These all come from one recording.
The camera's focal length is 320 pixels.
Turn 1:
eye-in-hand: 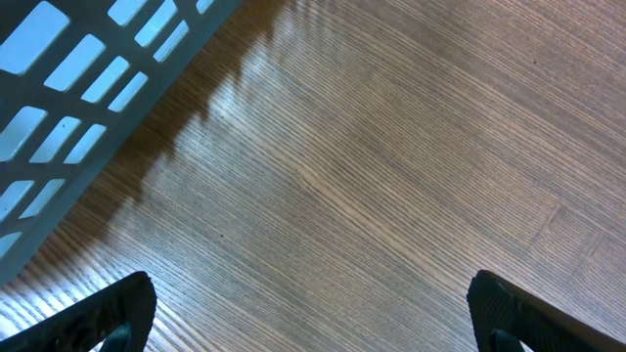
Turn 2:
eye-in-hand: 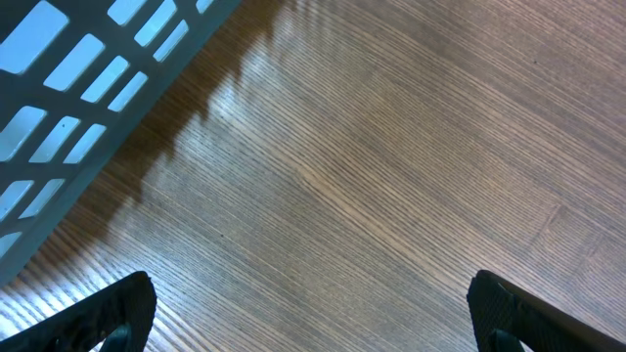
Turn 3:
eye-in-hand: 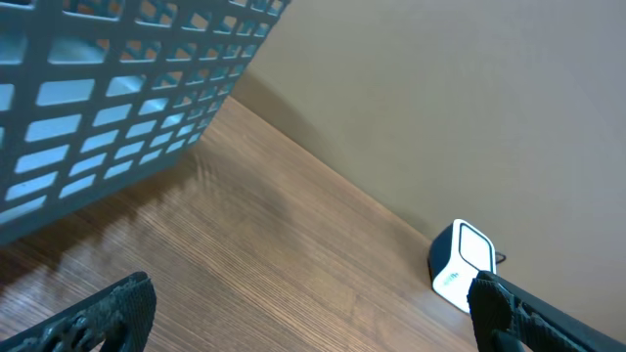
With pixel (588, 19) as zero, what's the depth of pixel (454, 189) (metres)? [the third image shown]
0.141
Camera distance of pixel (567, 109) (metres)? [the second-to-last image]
0.229
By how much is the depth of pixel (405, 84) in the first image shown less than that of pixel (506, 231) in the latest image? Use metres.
0.383
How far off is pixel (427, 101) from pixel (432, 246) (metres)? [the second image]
0.104
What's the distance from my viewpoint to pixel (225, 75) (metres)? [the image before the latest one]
0.229
